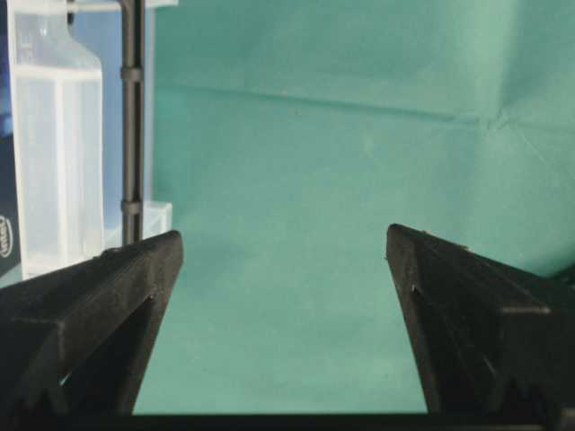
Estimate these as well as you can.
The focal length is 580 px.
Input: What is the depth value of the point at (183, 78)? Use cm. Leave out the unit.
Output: 34.8
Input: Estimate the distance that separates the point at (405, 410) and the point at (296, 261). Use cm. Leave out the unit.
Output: 13.4
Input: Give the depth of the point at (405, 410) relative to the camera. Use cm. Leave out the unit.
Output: 40.6
